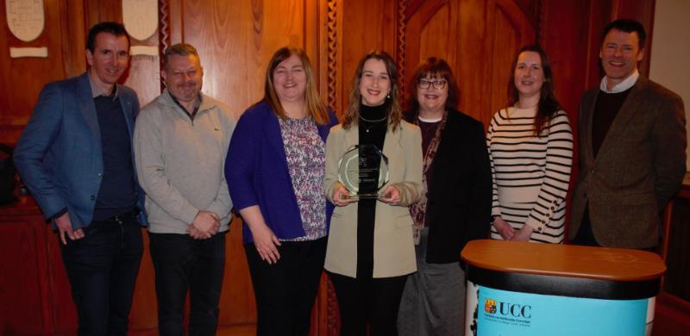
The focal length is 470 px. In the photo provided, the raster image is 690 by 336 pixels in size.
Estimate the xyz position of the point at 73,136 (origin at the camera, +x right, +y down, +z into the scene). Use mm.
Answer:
(-1159, -135, 1987)

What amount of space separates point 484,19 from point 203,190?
207cm

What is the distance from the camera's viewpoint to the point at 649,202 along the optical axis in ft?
7.22

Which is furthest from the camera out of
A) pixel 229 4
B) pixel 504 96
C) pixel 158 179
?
pixel 504 96

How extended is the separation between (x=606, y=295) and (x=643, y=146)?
45.2 inches

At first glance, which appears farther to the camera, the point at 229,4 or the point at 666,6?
the point at 666,6

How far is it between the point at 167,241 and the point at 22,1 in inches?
60.0

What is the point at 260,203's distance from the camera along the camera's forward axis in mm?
1965

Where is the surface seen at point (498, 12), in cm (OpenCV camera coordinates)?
(100, -101, 301)

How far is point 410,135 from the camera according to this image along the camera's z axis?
1896mm

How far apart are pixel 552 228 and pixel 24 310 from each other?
2.72 m

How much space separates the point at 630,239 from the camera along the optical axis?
2199 mm

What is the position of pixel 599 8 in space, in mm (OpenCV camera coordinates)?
(1689, -1064, 3092)

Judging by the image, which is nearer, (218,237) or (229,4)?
(218,237)

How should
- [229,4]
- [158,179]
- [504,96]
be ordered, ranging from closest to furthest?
[158,179], [229,4], [504,96]

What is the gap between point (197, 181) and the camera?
209 centimetres

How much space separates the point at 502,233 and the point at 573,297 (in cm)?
91

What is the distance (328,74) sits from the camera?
272cm

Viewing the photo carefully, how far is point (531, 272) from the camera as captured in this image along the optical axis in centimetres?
137

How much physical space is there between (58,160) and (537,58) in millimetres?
2206

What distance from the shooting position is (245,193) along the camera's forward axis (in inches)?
75.4

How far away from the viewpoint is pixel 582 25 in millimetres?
3119
